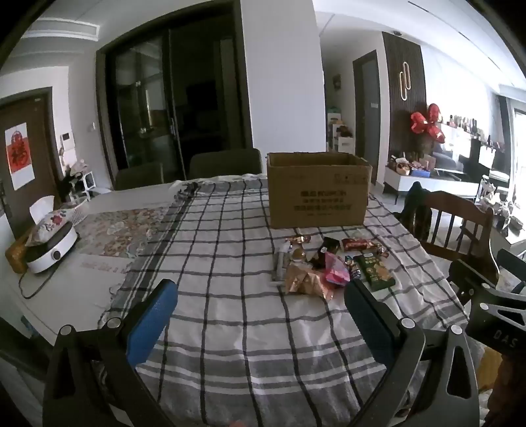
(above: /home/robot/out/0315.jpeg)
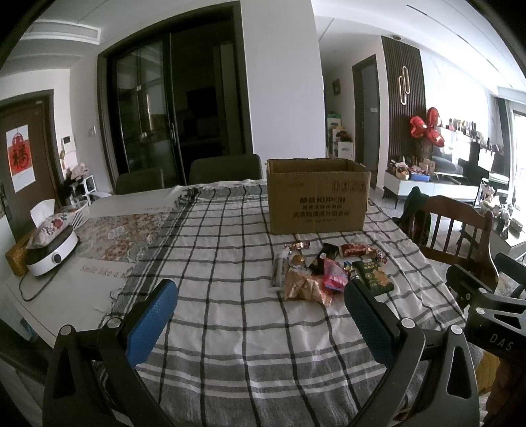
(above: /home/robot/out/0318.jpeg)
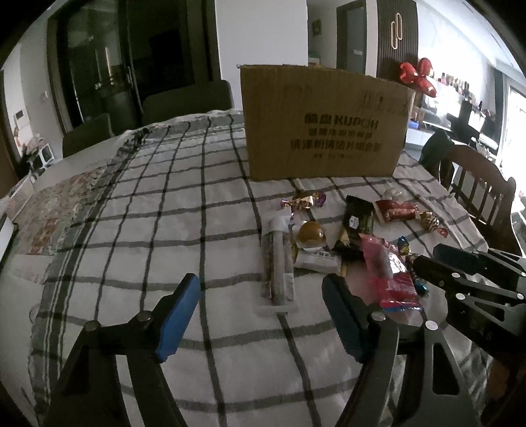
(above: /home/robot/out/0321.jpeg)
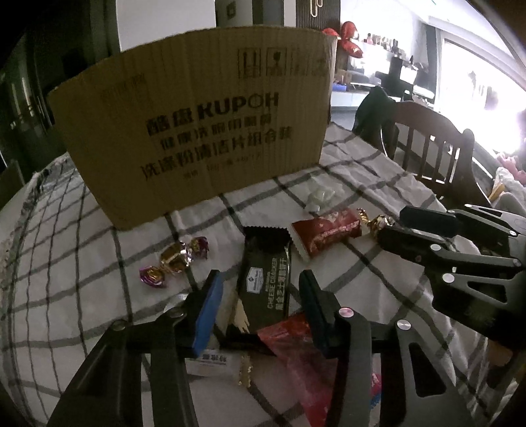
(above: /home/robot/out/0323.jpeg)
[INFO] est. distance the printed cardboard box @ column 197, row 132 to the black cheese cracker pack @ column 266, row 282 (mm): 118
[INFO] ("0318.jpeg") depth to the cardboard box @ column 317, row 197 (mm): 422
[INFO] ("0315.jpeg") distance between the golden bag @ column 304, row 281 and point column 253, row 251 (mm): 149
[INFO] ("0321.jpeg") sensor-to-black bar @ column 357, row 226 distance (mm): 193
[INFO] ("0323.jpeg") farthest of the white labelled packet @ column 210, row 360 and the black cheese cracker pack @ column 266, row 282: black cheese cracker pack
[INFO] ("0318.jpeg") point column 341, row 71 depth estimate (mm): 3013
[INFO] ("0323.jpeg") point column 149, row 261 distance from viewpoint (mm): 148
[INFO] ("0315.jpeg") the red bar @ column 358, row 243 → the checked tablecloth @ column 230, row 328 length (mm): 289
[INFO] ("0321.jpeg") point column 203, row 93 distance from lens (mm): 611
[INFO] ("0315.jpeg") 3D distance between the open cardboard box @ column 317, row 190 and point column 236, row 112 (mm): 1448
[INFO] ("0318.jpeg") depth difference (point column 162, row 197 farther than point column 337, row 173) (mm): 429
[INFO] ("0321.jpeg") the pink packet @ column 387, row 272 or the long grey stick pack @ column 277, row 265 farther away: long grey stick pack
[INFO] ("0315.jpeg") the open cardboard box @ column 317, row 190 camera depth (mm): 415
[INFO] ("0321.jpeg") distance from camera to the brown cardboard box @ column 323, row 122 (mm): 210
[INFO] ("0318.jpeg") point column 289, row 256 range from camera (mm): 402
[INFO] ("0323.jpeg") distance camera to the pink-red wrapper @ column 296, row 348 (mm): 89
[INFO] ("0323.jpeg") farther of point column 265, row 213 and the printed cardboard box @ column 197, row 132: point column 265, row 213
